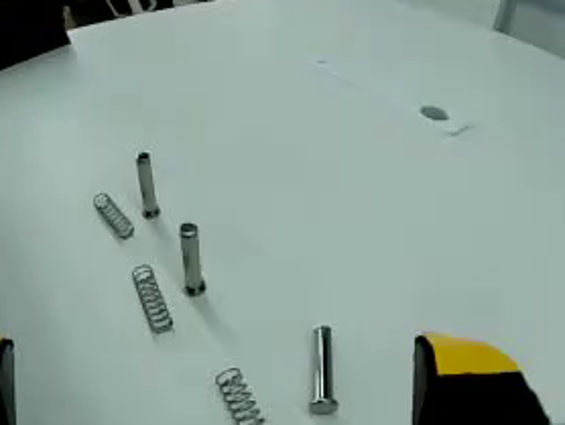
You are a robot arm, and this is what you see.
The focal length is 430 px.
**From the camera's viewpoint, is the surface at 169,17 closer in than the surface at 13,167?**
No

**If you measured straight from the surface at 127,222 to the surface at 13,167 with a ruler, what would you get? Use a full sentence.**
In the real scene, the surface at 127,222 and the surface at 13,167 are separated by 17.6 cm, point to point.

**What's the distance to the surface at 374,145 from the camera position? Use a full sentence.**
The camera is separated from the surface at 374,145 by 46.5 cm.

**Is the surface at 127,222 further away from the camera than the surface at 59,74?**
No

